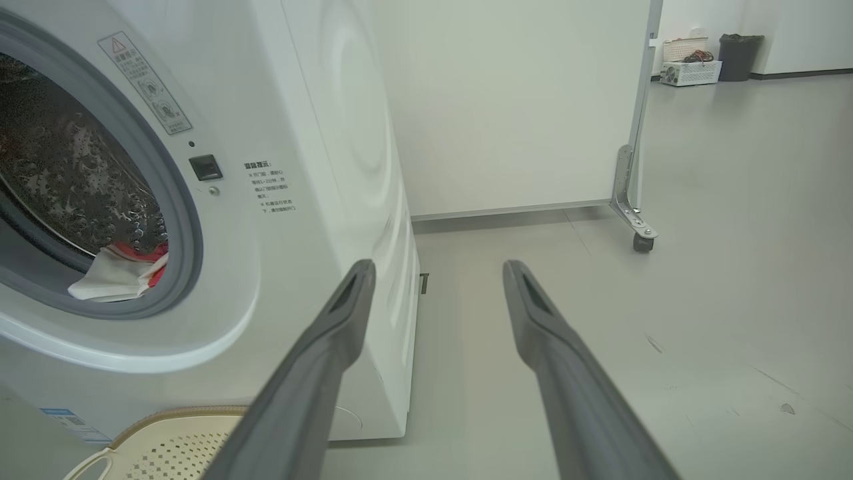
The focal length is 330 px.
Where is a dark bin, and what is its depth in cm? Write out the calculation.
Position in the image: (740, 56)
Edges: (718, 57), (755, 59)
Size in pixels = sqrt((755 - 718)^2 + (59 - 57)^2) = 37 px
Physical size ≈ 29.9 cm
Depth = focal length * physical size / size in pixels = 330 * 29.9 / 37 = 266.7 cm
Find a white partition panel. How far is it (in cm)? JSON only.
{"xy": [520, 100], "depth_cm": 78.4}
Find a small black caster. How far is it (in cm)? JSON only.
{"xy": [643, 241], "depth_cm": 79.2}
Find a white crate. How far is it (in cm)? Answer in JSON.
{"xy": [690, 72], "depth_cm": 261.0}
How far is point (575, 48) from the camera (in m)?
0.72
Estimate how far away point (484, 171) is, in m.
0.88
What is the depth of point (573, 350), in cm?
7.4
